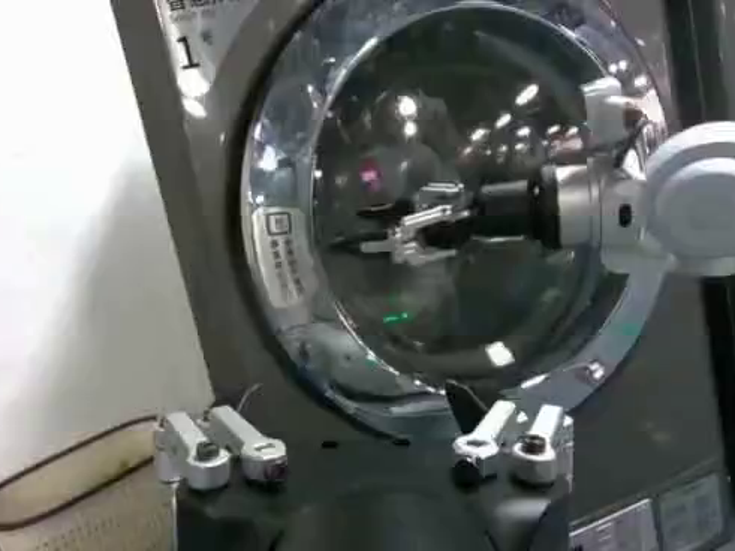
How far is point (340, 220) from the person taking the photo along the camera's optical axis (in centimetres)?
57.0

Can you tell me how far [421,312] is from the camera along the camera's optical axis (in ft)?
2.064

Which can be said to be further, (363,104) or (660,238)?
(363,104)

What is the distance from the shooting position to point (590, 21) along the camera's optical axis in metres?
0.611

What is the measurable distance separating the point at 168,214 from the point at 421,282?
0.310m

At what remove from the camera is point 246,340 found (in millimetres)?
521

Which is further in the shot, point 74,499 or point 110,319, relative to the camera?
point 110,319

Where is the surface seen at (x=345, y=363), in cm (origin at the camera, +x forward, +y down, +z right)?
(52.7, 9.4, -2.5)

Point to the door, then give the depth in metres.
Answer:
[455,122], 0.633 metres

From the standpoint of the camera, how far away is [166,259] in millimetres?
1288

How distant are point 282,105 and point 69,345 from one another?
1.038 m

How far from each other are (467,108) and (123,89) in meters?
1.014

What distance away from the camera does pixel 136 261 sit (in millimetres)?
1261

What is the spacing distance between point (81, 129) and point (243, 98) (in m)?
0.944

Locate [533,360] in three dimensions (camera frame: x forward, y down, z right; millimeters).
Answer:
(636, 107, 209)

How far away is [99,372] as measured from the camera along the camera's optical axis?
1.225 metres

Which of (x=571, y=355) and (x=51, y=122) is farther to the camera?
(x=51, y=122)

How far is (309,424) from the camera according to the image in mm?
546
